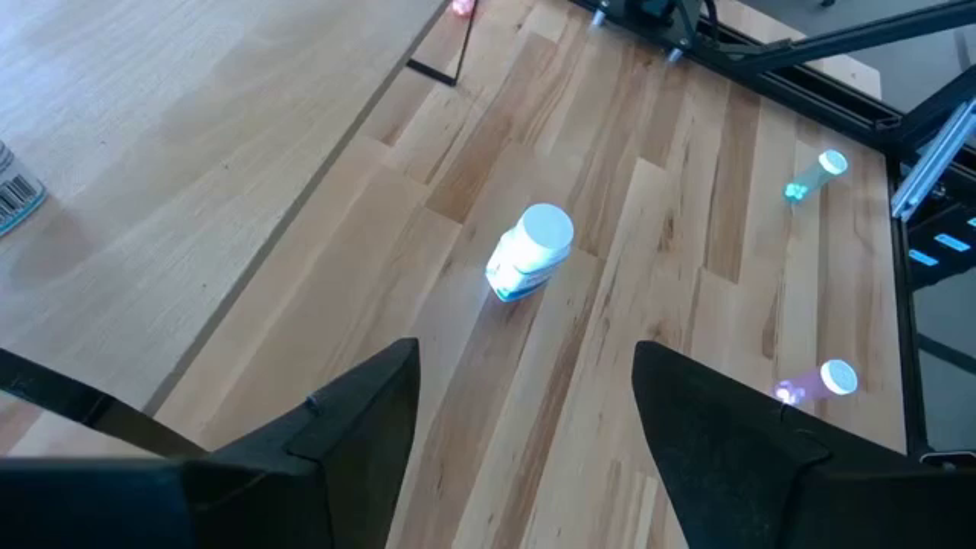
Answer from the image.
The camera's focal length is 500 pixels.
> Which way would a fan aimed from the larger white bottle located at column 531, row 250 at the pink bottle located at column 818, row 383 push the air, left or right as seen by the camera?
right
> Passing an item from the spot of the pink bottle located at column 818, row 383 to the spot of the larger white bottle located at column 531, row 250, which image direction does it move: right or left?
left
